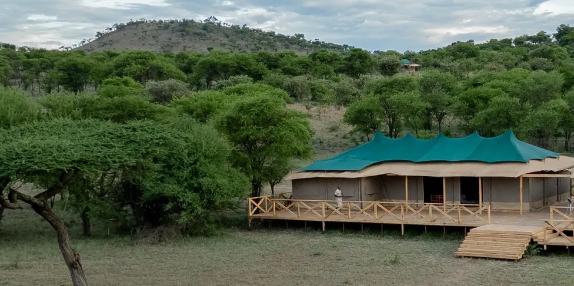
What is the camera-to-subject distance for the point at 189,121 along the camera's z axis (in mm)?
28345

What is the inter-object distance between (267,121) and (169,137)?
994cm

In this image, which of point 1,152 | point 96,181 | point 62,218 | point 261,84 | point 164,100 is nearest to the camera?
point 1,152

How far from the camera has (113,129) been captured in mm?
18646

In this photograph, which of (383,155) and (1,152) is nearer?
(1,152)

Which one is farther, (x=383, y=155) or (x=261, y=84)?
(x=261, y=84)

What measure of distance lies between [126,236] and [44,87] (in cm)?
5367

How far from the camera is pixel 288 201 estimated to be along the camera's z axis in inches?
1121

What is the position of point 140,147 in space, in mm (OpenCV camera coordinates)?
(-3122, 98, 17621)

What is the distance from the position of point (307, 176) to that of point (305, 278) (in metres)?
9.81

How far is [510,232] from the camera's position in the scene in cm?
2212

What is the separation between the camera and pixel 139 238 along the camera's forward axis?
26.7m

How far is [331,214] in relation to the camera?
2762 centimetres

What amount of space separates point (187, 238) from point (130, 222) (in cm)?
274

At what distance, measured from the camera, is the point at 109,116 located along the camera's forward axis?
33.8m

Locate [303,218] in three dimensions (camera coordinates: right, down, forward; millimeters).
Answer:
(622, 2708, 27960)

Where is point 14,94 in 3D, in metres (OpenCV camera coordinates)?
(-10.27, -1.86, 31.92)

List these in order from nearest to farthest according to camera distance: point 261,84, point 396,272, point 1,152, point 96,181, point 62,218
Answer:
point 1,152, point 396,272, point 96,181, point 62,218, point 261,84

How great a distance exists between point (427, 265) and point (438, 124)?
34110 millimetres

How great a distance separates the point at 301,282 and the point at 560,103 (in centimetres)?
2836

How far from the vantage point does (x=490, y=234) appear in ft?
72.7

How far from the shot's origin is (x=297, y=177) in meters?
29.7

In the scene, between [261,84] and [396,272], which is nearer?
[396,272]
